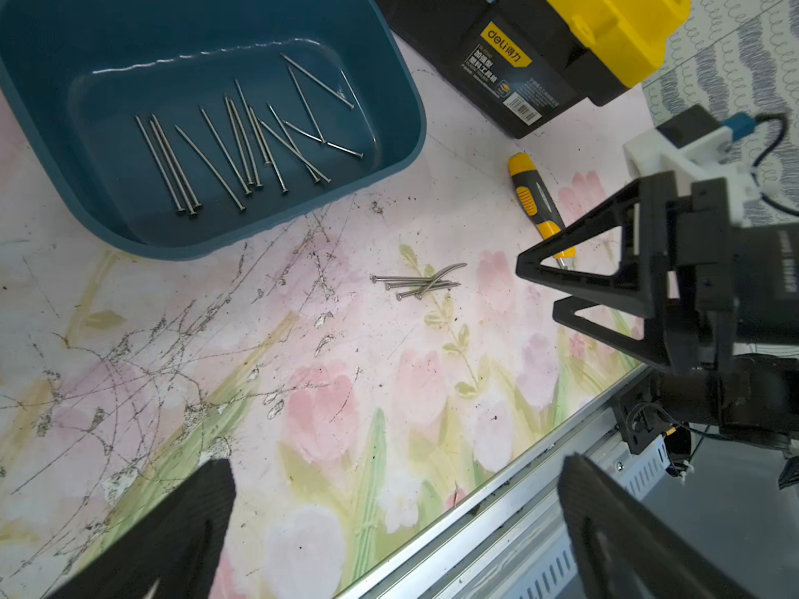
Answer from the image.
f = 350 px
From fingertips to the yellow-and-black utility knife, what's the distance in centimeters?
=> 37.5 cm
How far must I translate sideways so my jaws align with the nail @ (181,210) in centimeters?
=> 15.5 cm to the left
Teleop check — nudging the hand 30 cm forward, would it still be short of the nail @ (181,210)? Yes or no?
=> No
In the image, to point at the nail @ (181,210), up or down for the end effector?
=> Up
